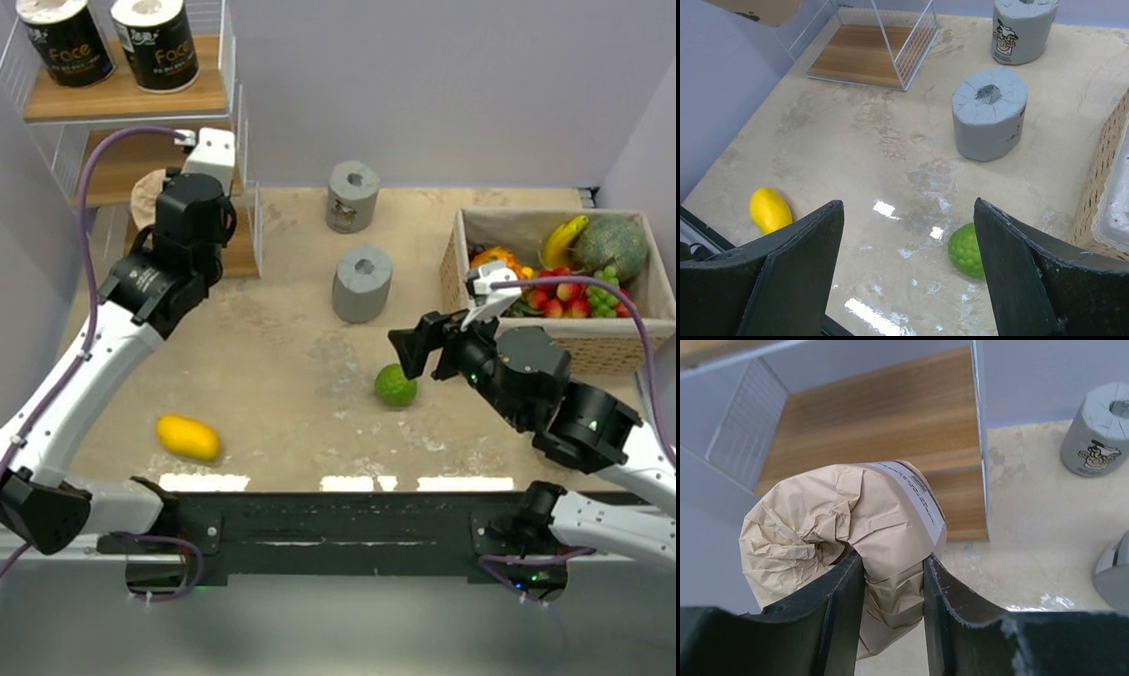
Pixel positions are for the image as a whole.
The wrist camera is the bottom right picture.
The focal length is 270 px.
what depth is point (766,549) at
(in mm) Roughly 139mm
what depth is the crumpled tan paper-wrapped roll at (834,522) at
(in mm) Roughly 131mm
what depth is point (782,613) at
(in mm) Roughly 66mm
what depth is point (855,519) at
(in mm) Roughly 132mm
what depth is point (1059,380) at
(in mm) Roughly 483mm
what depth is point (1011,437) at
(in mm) Roughly 566mm
